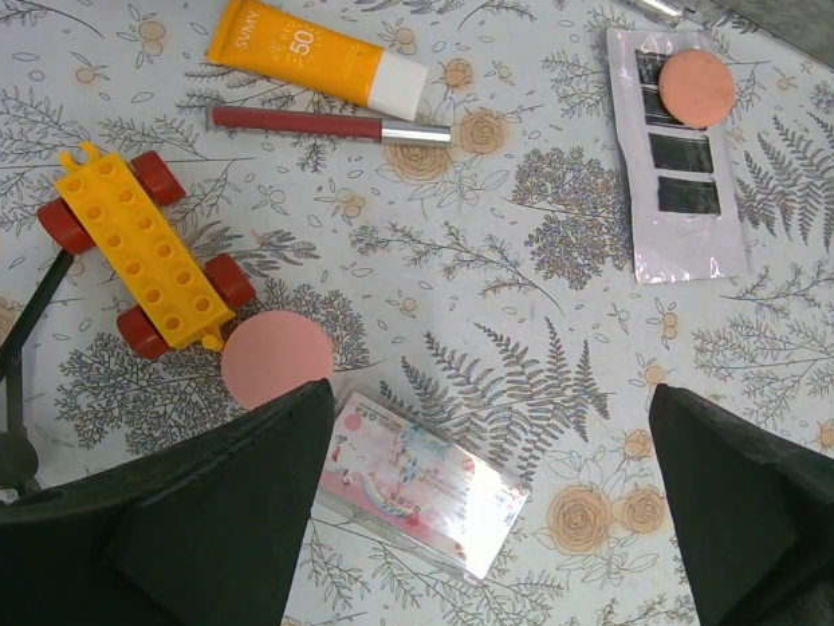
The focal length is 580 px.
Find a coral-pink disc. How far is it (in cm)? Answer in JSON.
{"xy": [276, 349], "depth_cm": 29.5}
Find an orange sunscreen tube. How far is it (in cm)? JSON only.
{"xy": [268, 43], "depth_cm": 31.2}
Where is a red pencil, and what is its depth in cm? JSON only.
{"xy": [394, 133], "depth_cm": 32.6}
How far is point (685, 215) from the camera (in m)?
0.372
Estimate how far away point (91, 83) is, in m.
0.305
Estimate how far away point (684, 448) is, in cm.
12.6
